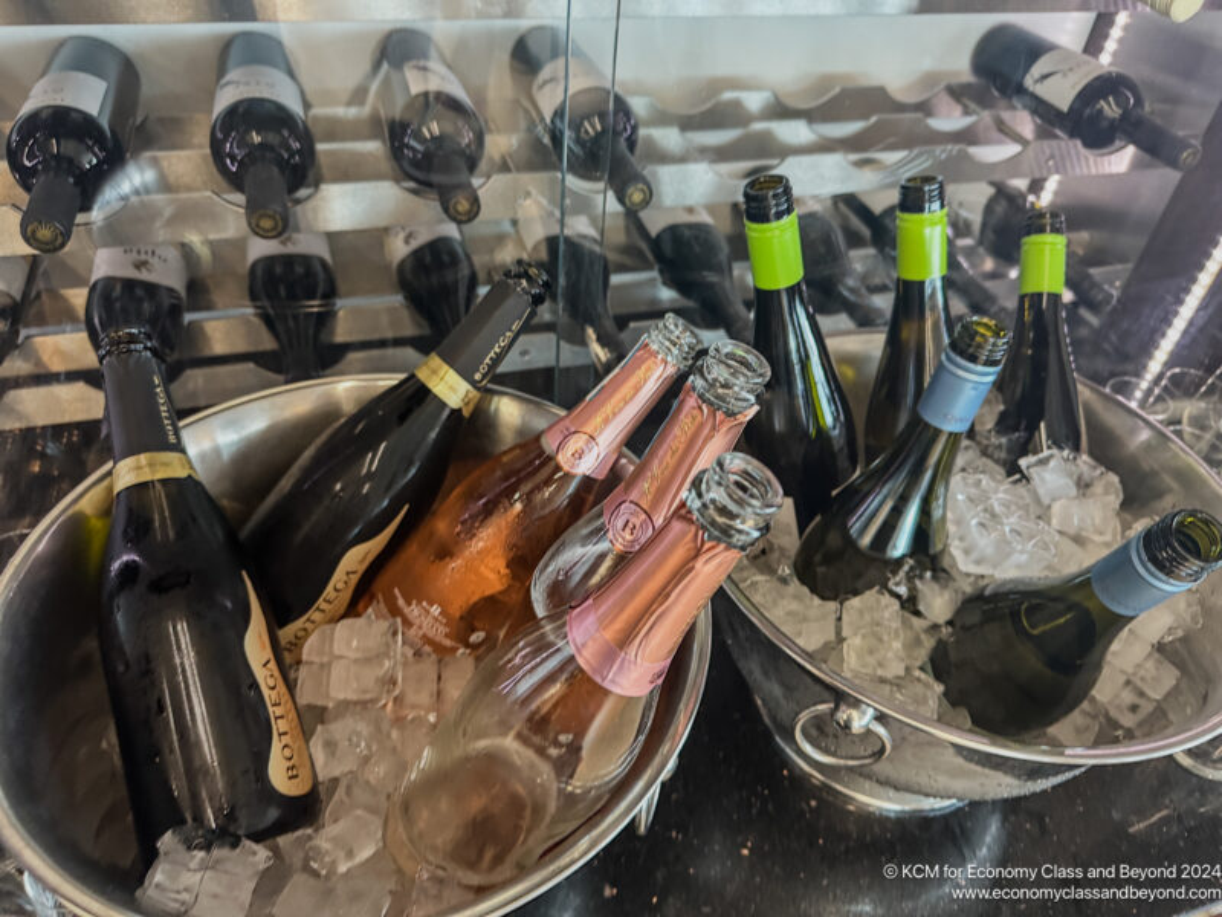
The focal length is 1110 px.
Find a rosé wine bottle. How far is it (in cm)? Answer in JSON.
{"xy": [573, 694], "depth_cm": 50.5}
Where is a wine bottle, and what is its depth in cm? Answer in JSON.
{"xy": [182, 609], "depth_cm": 53.9}
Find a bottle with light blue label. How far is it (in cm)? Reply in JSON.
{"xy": [905, 476], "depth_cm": 61.4}
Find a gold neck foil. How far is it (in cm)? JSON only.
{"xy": [150, 469], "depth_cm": 54.6}
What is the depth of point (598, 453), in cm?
57.2
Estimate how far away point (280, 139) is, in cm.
66.5
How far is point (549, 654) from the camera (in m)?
0.512
